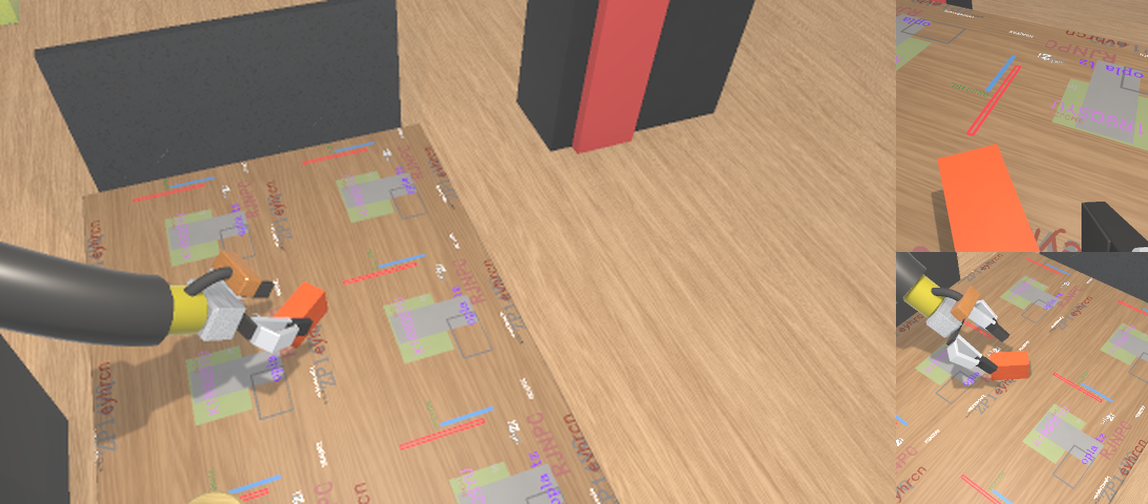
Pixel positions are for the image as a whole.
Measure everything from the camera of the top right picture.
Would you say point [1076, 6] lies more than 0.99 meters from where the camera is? yes
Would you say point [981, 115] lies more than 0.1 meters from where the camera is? yes
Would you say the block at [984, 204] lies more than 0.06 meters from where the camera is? yes
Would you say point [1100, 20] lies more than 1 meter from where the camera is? yes
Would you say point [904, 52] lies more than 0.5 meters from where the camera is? no
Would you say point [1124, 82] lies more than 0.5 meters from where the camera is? no
